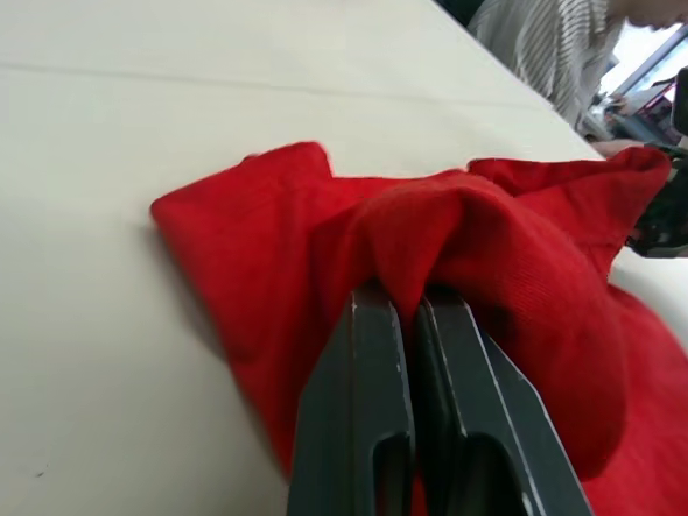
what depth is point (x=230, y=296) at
The distance from the camera to point (x=230, y=296) is 11.9 cm.
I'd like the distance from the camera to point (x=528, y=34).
The z-distance from the camera to point (x=528, y=34) is 80.3 cm.
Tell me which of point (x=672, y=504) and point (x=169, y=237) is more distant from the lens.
In this photo, of point (x=672, y=504) and point (x=169, y=237), the more distant one is point (x=672, y=504).
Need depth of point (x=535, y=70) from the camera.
Point (x=535, y=70) has a depth from the camera of 79.6 cm.
